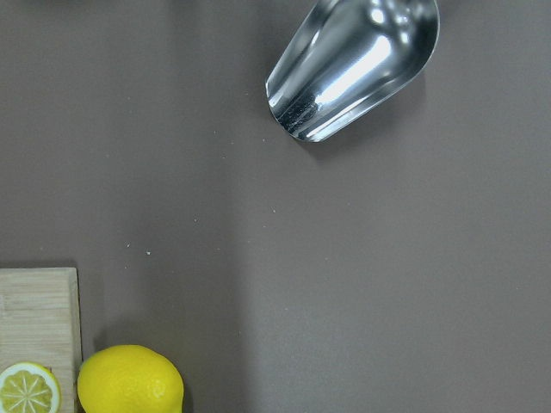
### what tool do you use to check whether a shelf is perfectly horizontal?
a spirit level

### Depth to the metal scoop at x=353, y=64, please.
about 319 mm

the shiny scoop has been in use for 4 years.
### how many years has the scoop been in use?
the scoop has been in use for 4 years.

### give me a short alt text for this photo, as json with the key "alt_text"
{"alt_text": "a shiny scoop, a yellow lemon and a board with a lemon slice on a grey-brown surface"}

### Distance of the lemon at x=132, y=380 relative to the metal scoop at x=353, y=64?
about 302 mm

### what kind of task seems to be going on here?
some sort of kitchen or food prep

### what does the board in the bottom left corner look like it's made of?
it looks like it's made of light wood or bamboo.

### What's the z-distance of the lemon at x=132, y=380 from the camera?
about 304 mm

